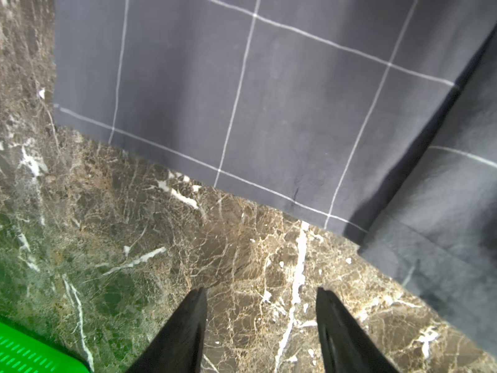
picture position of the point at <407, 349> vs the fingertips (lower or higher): lower
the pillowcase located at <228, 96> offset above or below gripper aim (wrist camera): up: 2.9 in
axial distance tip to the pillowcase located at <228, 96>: 3.4 in
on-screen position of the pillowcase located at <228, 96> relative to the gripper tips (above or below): above
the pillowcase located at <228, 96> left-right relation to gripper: left
